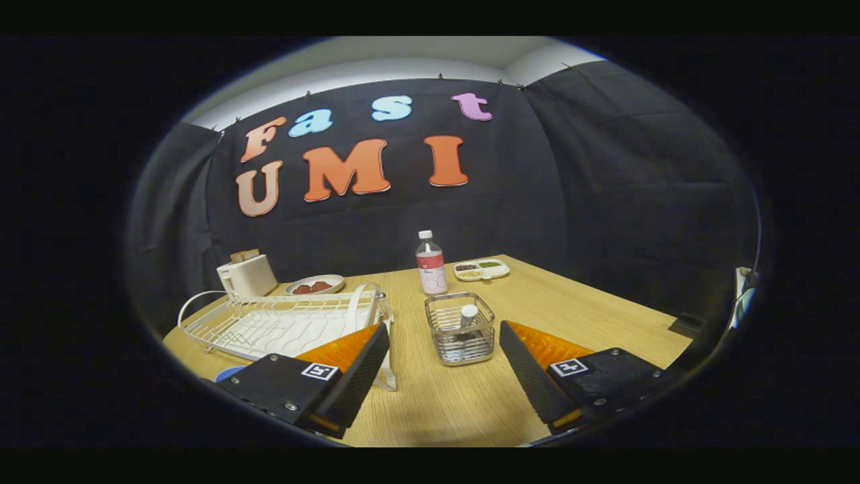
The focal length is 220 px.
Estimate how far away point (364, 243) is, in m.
0.771
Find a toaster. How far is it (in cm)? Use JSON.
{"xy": [246, 275], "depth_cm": 48.7}
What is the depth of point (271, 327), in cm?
34.3
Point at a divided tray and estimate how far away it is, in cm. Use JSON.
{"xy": [482, 269], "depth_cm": 59.9}
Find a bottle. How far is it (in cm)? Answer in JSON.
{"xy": [431, 263], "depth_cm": 48.6}
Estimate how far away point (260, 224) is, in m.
0.688
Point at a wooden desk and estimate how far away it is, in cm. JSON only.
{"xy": [578, 316], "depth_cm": 29.7}
